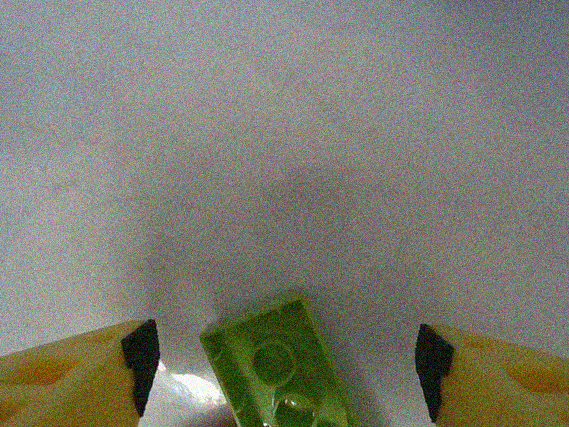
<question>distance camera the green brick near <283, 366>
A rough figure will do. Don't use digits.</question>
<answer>Ten centimetres</answer>
